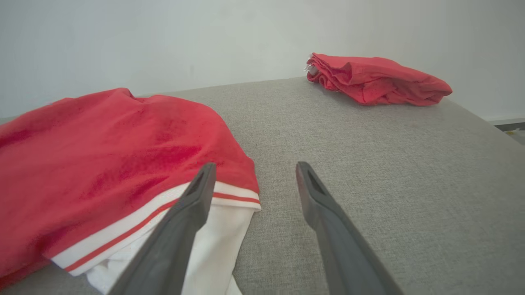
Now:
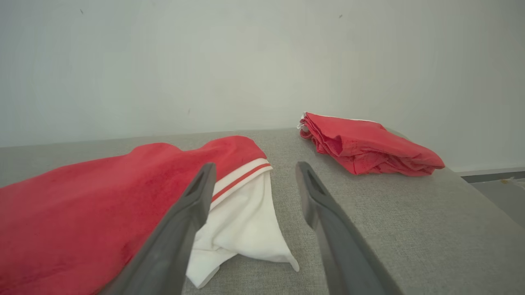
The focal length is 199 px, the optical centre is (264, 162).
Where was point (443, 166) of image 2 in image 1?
[450, 92]
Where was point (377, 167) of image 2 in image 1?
[385, 97]
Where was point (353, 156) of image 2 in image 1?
[362, 84]
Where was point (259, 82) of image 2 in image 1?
[261, 33]
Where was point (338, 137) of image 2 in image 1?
[348, 64]
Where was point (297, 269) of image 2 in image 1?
hidden
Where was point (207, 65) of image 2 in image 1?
[206, 17]
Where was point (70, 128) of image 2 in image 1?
[74, 94]
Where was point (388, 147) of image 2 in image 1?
[397, 71]
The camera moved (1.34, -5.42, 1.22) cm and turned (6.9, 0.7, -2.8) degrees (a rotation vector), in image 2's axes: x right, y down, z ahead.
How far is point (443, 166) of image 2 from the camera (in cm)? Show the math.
In image 1: (450, 92)
Lens distortion: too large to triangulate
Depth by eye ≈ 24.6 cm
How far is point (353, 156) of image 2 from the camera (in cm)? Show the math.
In image 1: (362, 84)
Lens distortion: small
With the camera's turn undone = (362, 84) rotated by (-6.9, -0.7, 2.8) degrees = (358, 115)
Disparity in y = 115 - 156 = -41 px
Pixels from centre = 115 - 162 = -47 px
Depth = (focal length * move down - pixels from centre * move ahead) / disparity = (199 * (-5.42) - (-47) * 1.22) / (-41) = (-1078.58 - (-57.34)) / (-41) = -1021.24 / (-41) = 24.9 cm
